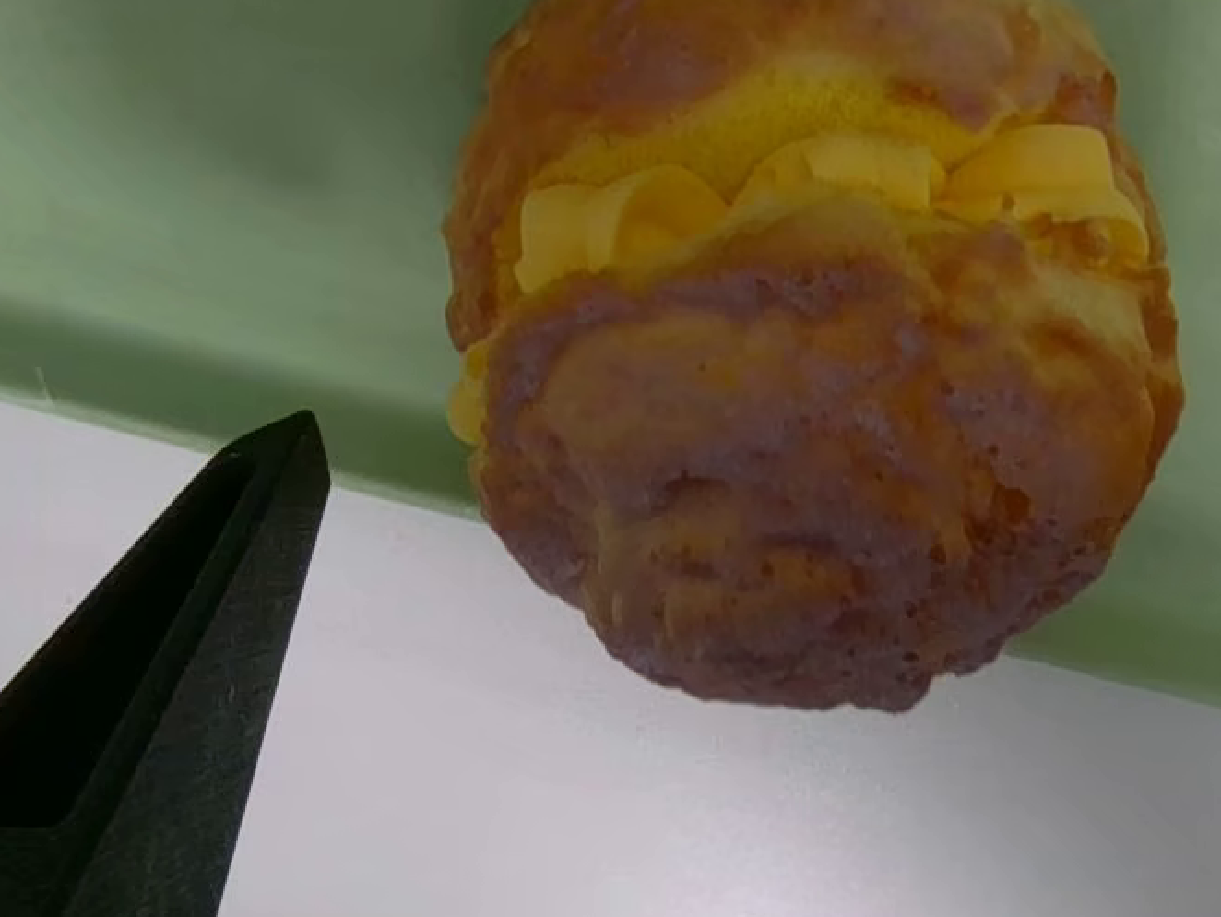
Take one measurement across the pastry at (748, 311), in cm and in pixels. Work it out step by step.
Actual size ≈ 7.1 cm
Opposite edges: (447, 320), (1172, 300)
Size in the image = √((1172 − 447)² + (320 − 300)²) = 725 px
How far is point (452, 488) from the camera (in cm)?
16.2
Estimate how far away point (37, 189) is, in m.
0.153
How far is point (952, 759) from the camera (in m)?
0.197
